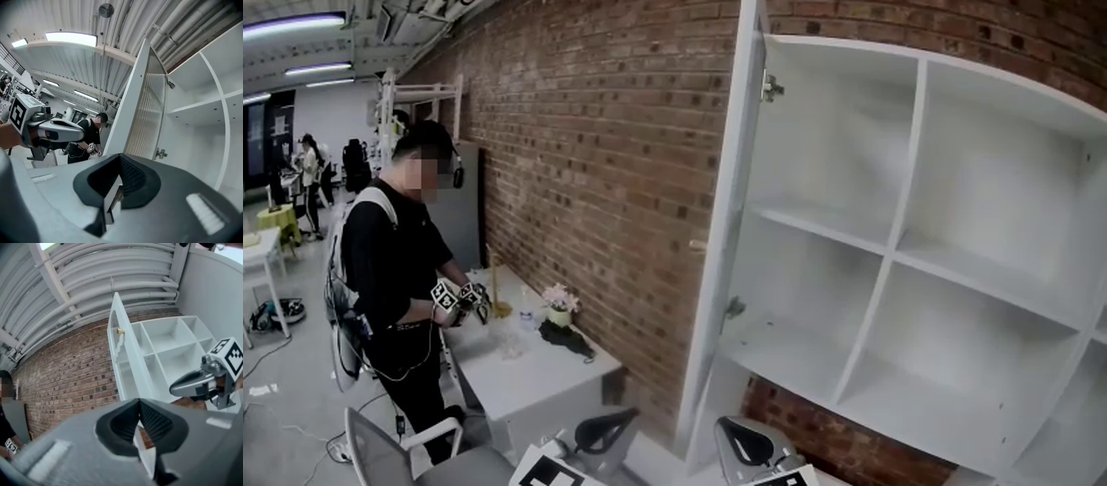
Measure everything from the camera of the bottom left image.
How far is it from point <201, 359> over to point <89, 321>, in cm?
Roughly 153.4 cm
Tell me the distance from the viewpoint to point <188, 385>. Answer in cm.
Roughly 12.7 cm
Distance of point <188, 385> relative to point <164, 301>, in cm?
Roughly 140.9 cm
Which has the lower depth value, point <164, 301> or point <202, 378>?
Point <202, 378>
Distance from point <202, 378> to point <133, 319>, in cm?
Roughly 116.5 cm
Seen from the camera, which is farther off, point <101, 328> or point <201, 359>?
Point <101, 328>
